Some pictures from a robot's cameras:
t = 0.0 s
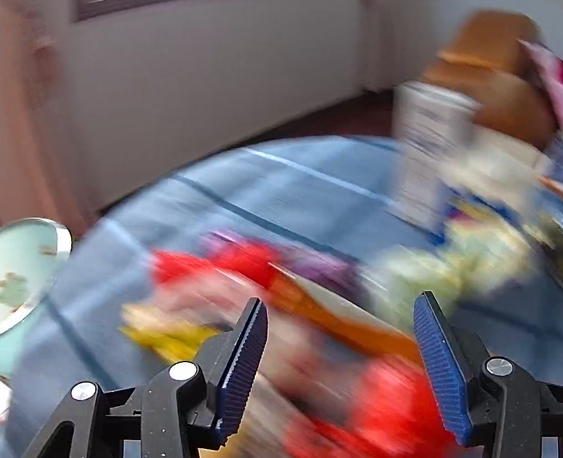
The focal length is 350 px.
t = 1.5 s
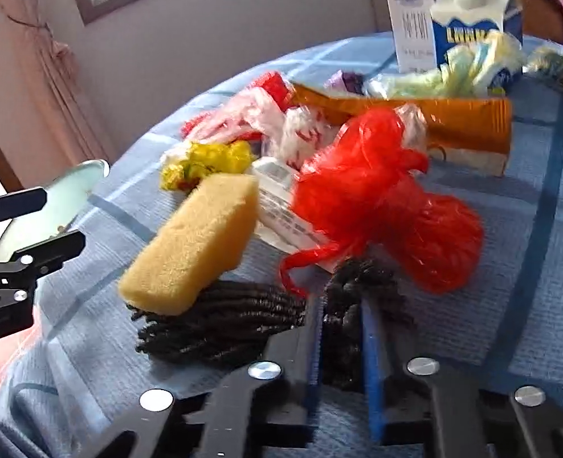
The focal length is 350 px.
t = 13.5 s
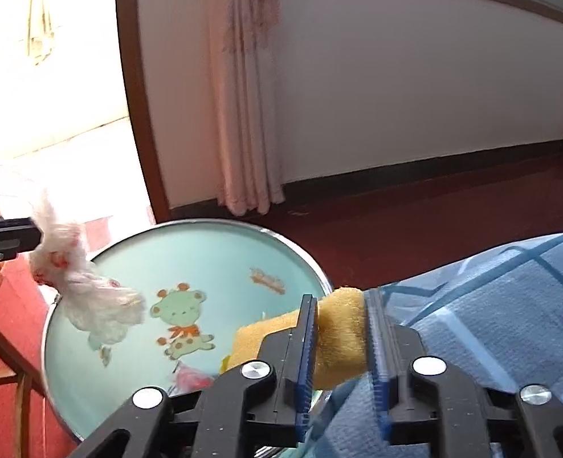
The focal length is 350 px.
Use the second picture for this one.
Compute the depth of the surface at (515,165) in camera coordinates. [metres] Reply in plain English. Somewhere near 0.2 m.
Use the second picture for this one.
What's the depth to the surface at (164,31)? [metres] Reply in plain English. 1.3 m.
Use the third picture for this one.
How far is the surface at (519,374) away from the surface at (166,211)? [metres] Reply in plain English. ~1.2 m
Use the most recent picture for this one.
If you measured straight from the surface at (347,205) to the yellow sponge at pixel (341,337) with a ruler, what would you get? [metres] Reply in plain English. 1.3 m or so.
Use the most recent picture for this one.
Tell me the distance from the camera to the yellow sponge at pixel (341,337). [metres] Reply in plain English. 0.1 m or so.
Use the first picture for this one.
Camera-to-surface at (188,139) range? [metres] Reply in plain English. Looks like 1.6 m.
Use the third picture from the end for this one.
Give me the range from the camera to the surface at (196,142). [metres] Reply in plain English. I'd estimate 1.6 m.
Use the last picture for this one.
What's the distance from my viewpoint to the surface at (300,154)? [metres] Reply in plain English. Roughly 1.3 m.
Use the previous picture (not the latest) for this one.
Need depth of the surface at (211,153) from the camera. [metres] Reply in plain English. 0.2 m.
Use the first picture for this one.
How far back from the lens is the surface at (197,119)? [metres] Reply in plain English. Depth: 1.6 m.
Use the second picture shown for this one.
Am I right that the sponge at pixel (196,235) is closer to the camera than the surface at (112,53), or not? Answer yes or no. yes
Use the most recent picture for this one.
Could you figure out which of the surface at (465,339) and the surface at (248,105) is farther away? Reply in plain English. The surface at (248,105) is further.
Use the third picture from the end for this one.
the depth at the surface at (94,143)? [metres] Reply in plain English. Estimated at 1.2 m.
